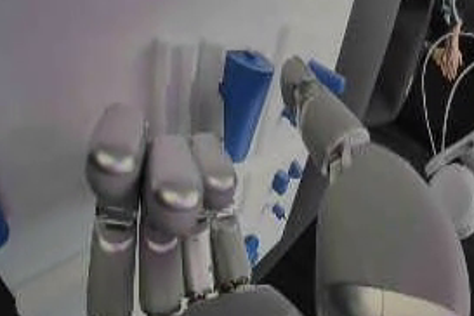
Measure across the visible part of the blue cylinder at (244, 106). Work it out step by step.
Real size ~ 2.5 cm
Edge pixels: (224, 103), (262, 110)
Size in pixels = sqrt((262 - 224)**2 + (110 - 103)**2) = 39 px
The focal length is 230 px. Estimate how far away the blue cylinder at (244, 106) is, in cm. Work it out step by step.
Depth = focal length * real size / size in pixels = 230 * 2.5 / 39 = 14.7 cm
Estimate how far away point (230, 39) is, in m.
0.15
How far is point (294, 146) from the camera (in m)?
0.32
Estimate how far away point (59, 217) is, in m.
0.11
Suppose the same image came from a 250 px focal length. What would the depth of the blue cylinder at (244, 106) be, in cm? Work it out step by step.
Depth = focal length * real size / size in pixels = 250 * 2.5 / 39 = 16.0 cm
